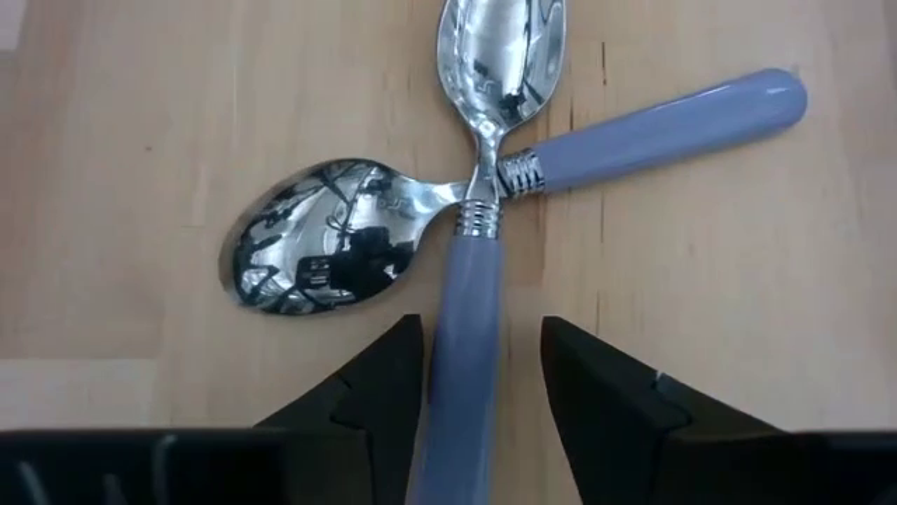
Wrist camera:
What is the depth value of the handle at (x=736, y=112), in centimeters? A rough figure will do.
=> 12 centimeters
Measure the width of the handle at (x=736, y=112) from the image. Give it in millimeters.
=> 15 millimeters
